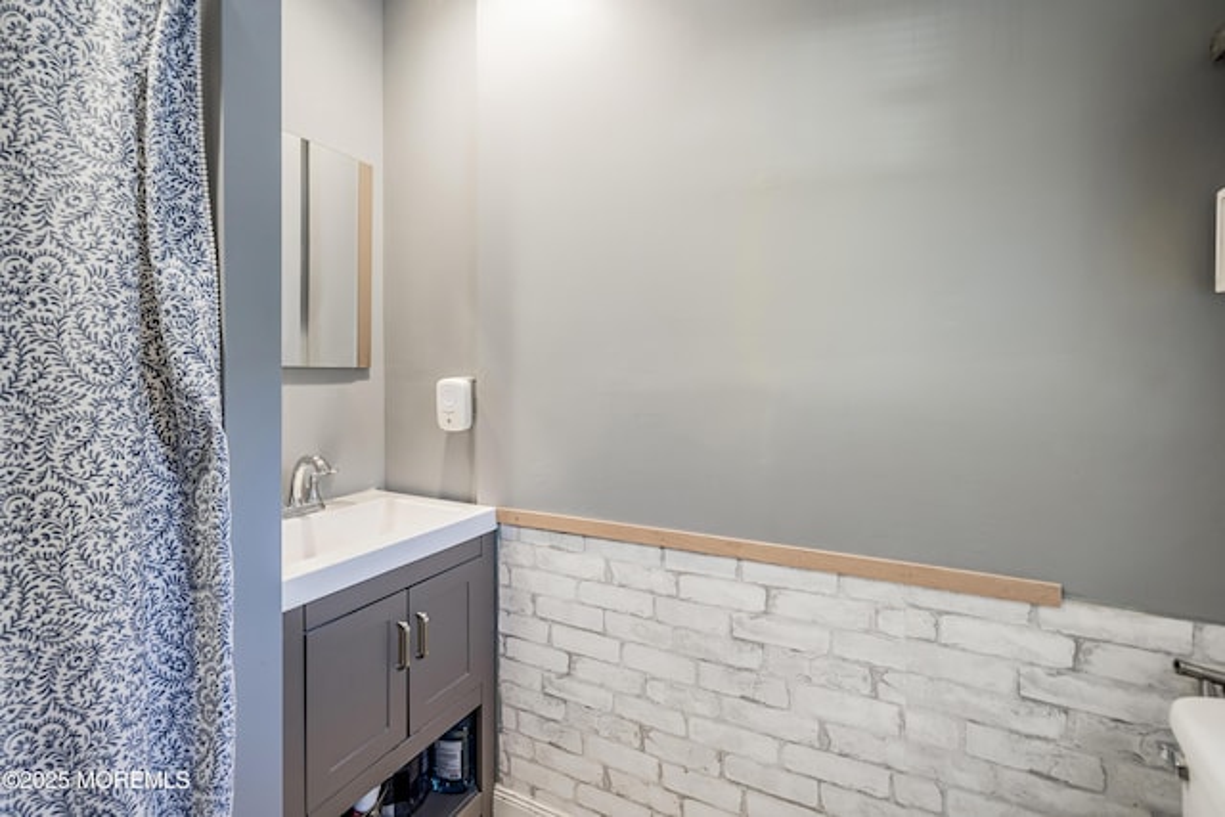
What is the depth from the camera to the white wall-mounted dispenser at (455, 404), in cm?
191.9
